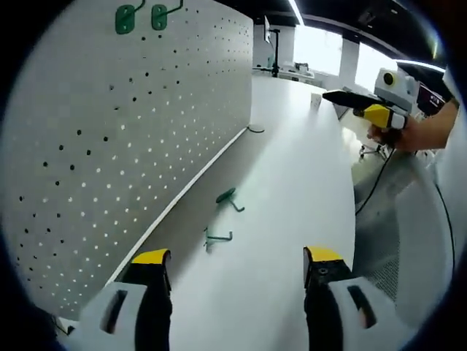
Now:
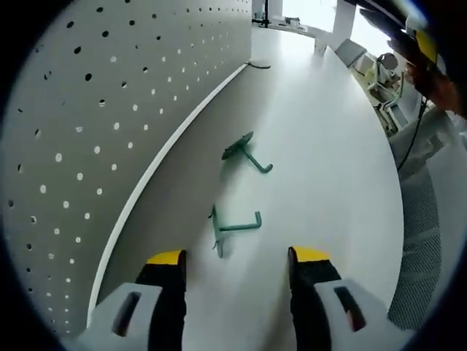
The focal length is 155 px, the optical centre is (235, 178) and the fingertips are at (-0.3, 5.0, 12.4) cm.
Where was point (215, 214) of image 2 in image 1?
[207, 230]
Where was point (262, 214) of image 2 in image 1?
[233, 233]
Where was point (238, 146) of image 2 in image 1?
[225, 196]
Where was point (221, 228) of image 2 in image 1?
[209, 236]
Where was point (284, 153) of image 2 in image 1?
[259, 200]
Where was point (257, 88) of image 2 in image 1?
[248, 153]
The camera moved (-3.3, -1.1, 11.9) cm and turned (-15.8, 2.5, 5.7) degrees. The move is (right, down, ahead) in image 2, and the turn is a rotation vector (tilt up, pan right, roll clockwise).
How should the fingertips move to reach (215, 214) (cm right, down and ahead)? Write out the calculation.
In image 1: (207, 230)
Lens distortion: too large to triangulate
Depth by eye ≈ 13.5 cm
Right of the camera = (x − centre x) × depth / focal length = (215 − 235) × 13.5 / 155 = -1.7 cm
Down from the camera = (y − centre y) × depth / focal length = (214 − 178) × 13.5 / 155 = 3.1 cm
From the fingertips = (right, down, depth) − fingertips = (-1.7, 3.1, 13.5) − (-0.3, 5.0, 12.4) = (-1.4, -1.9, 1.1) cm
If I closed now, would that point be between the fingertips? no
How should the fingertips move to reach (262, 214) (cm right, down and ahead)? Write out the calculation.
In image 1: (233, 233)
Lens distortion: small
Corrected for the turn = (233, 233) rotated by (15.8, -2.5, -5.7) degrees = (230, 188)
Parallax in x = 230 − 262 = -32 px
Pixels from centre = 230 − 235 = -5 px
Depth = (focal length × move right − pixels from centre × move ahead) / parallax = (155 × (-3.3) − (-5) × 11.9) / (-32) = (-511.5 − (-59.5)) / (-32) = -452 / (-32) = 14.1 cm
Right of the camera = (x − centre x) × depth / focal length = (262 − 235) × 14.1 / 155 = 2.5 cm
Down from the camera = (y − centre y) × depth / focal length = (214 − 178) × 14.1 / 155 = 3.3 cm
From the fingertips = (right, down, depth) − fingertips = (2.5, 3.3, 14.1) − (-0.3, 5.0, 12.4) = (2.8, -1.7, 1.7) cm
If I closed now, would that point be between the fingertips? no
